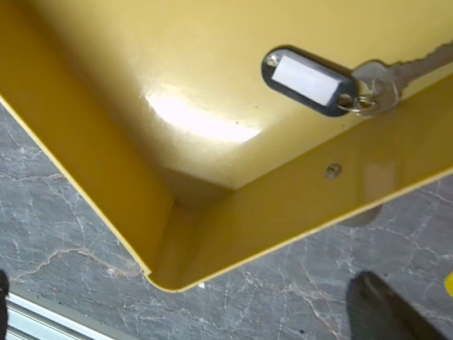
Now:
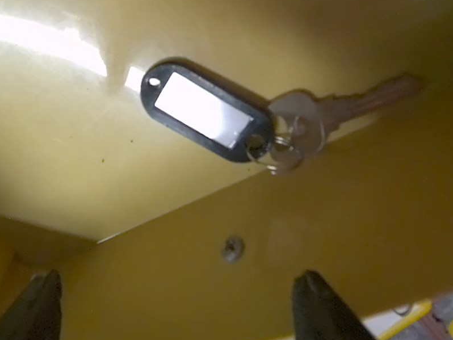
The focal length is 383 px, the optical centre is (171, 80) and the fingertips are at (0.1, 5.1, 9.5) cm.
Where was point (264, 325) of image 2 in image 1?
[356, 204]
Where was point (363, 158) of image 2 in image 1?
[426, 103]
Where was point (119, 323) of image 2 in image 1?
[256, 224]
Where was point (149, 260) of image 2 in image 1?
[273, 190]
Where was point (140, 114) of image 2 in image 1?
[262, 86]
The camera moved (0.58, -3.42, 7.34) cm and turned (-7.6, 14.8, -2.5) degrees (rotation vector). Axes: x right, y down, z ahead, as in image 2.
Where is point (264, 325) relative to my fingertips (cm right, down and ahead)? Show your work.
Match in image 1: (356, 204)
Lens distortion: small
Corrected for the turn = (356, 204) rotated by (7.6, -14.8, 2.5) degrees = (238, 147)
Shift in y = 147 - 325 = -178 px
Pixels from centre = 147 - 80 = 67 px
Depth = (focal length * move down - pixels from centre * move ahead) / shift = (383 * (-3.42) - 67 * 7.34) / (-178) = (-1309.86 - 491.78) / (-178) = -1801.64 / (-178) = 10.1 cm
Right of the camera: about 2.5 cm
Down from the camera: about 6.1 cm
From the fingertips = (right, down, depth) - fingertips = (2.5, 6.1, 10.1) - (0.1, 5.1, 9.5) = (2.4, 1.0, 0.6) cm
Between the fingers? maybe
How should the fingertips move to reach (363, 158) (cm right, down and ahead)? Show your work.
Match in image 1: (426, 103)
Lens distortion: small
Corrected for the turn = (426, 103) rotated by (7.6, -14.8, 2.5) degrees = (302, 60)
Shift in y = 60 - 158 = -98 px
Pixels from centre = 60 - 80 = -20 px
Depth = (focal length * move down - pixels from centre * move ahead) / shift = (383 * (-3.42) - (-20) * 7.34) / (-98) = (-1309.86 - (-146.8)) / (-98) = -1163.06 / (-98) = 11.9 cm
Right of the camera: about 6.0 cm
Down from the camera: about 2.2 cm
From the fingertips = (right, down, depth) - fingertips = (6.0, 2.2, 11.9) - (0.1, 5.1, 9.5) = (5.9, -2.9, 2.4) cm
Between the fingers? no
